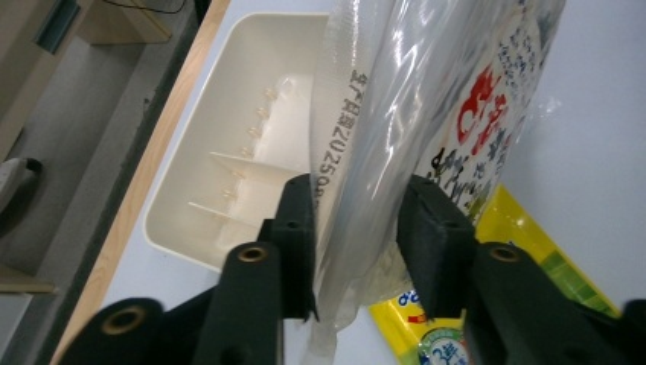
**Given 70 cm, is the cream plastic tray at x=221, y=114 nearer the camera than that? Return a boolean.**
True

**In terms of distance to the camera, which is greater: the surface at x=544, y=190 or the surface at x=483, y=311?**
surface at x=544, y=190

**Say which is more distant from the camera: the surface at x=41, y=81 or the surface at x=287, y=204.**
surface at x=41, y=81

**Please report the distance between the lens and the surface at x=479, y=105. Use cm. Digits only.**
11.8

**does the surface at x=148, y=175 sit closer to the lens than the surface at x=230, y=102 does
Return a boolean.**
False

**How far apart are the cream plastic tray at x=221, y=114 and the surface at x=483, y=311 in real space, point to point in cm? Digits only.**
30.3

